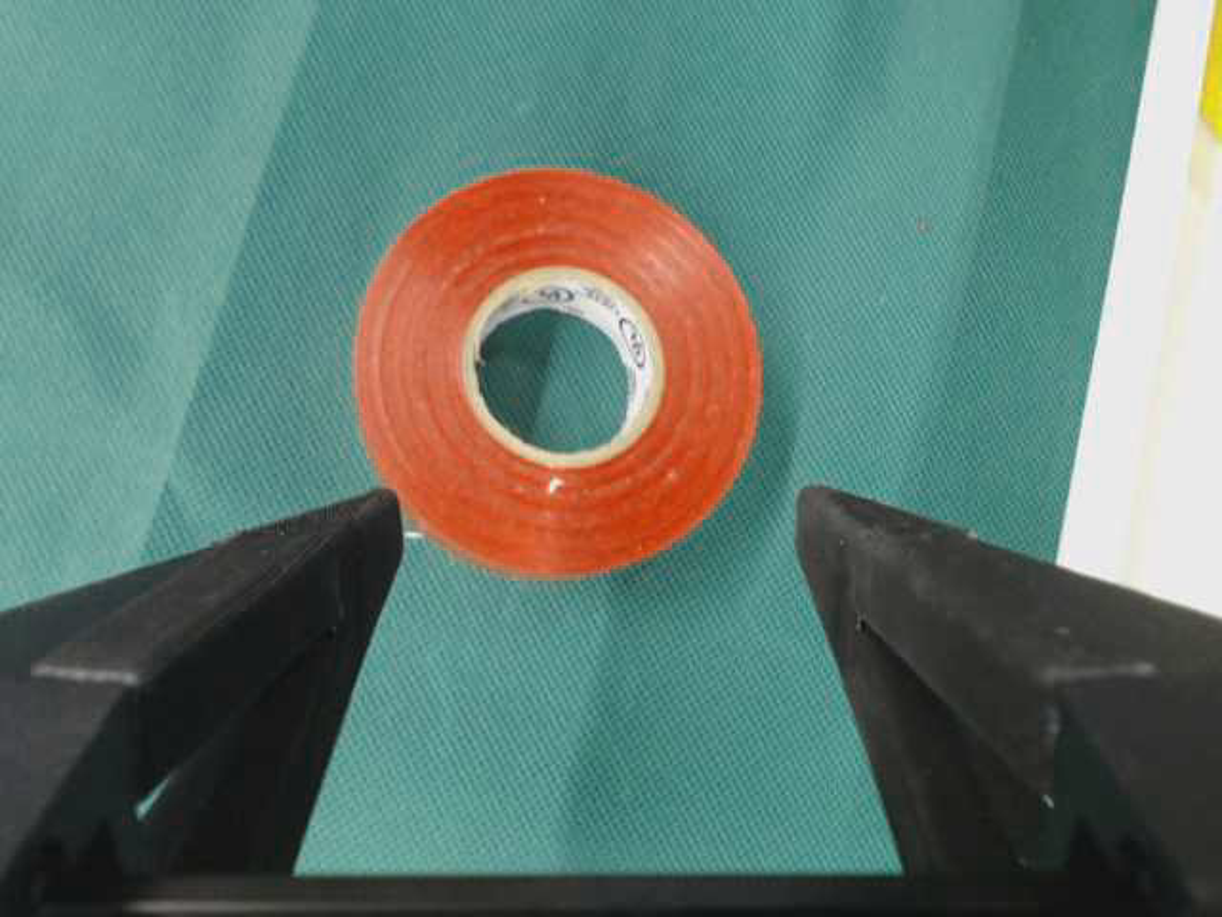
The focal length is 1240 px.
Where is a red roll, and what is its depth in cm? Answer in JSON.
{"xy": [579, 243], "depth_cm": 22.6}
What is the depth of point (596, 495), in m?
0.22
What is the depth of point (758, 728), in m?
0.24
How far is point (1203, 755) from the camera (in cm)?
7.9
